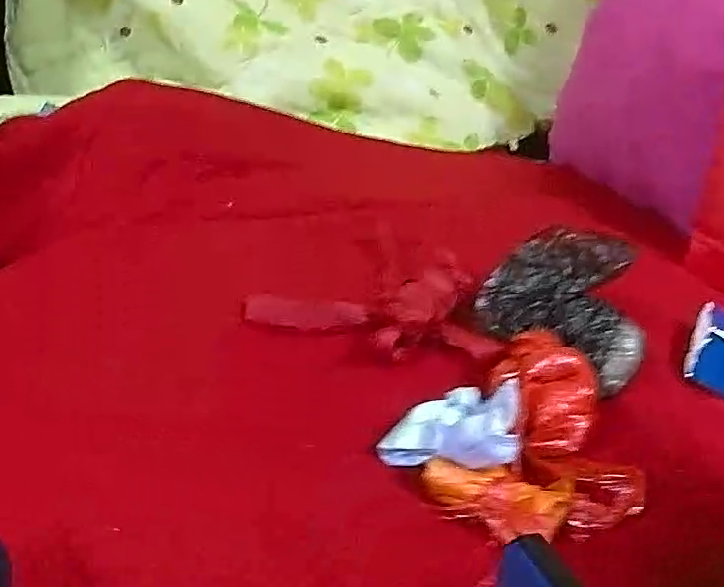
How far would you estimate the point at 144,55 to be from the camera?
0.910m

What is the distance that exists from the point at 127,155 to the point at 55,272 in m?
0.198

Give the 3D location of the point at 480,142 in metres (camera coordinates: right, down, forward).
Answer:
(0.198, -0.246, 0.952)

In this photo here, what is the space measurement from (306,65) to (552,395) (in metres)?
0.736

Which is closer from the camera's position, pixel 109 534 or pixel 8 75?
pixel 109 534

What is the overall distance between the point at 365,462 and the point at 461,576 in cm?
8.5

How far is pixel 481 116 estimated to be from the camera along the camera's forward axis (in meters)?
0.961

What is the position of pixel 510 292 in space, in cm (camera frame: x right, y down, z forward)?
(10.0, -0.3, 40.0)

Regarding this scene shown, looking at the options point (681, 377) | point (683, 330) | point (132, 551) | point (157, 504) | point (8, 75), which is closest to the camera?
point (132, 551)

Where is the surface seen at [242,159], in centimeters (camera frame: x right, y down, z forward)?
(-13.2, -15.4, 66.7)

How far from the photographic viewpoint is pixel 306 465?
0.305m

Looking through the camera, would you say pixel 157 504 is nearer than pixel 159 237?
Yes

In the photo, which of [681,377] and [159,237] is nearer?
[681,377]

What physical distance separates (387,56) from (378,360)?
706 millimetres

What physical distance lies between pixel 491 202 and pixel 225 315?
1.121 feet

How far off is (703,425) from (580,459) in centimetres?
13.5

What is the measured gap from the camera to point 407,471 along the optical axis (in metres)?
0.307

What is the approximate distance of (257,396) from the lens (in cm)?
35.2

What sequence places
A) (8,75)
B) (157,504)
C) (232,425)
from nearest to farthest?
(157,504), (232,425), (8,75)

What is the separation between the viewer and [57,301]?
1.401 feet

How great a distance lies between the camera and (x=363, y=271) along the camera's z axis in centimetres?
49.3

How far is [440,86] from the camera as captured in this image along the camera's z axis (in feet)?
3.116

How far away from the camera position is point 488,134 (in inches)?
37.81
